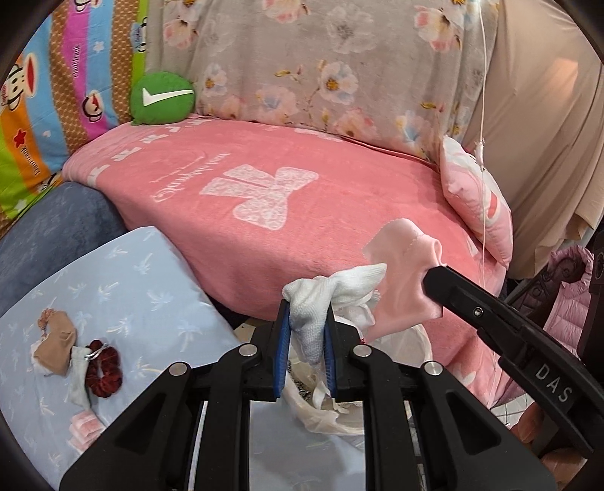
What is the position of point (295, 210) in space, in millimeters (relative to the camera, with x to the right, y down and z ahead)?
(-24, -76, 478)

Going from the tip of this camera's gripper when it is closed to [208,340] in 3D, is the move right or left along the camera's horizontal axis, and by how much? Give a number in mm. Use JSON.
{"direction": "left", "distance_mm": 141}

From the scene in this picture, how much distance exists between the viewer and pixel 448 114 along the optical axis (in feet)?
2.070

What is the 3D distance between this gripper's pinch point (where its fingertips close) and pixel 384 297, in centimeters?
5.1

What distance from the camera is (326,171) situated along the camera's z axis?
0.630 m

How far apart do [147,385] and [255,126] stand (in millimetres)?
947

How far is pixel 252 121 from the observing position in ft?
3.088

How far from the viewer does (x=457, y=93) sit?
1.865 feet

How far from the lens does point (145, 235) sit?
41.1 cm

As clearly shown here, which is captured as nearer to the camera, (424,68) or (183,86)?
(424,68)

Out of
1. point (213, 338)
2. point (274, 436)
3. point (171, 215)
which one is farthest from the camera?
point (171, 215)

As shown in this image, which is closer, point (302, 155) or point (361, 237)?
point (361, 237)

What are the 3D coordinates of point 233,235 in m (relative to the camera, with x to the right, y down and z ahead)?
(-0.134, -0.021, 0.409)

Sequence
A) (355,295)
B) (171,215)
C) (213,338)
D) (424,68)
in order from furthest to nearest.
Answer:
(424,68) > (171,215) > (213,338) > (355,295)

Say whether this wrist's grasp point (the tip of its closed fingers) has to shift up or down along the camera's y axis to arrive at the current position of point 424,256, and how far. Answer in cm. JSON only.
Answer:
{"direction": "up", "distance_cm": 2.9}

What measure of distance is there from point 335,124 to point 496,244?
746mm

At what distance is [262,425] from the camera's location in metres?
0.220

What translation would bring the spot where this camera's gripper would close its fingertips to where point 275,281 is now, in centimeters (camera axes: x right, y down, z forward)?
(-5.9, 3.0, 30.0)

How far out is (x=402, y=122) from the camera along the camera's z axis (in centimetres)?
74.0

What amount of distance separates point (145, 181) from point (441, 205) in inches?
32.68

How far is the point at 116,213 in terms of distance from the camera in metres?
0.570

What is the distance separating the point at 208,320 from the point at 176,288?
0.084 metres

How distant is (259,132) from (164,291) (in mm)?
708

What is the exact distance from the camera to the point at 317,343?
10.7 centimetres

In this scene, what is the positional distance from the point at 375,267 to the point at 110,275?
45.4 cm

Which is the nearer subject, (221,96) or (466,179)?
(466,179)

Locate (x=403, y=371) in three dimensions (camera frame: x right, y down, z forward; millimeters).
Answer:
(34, 45, 69)
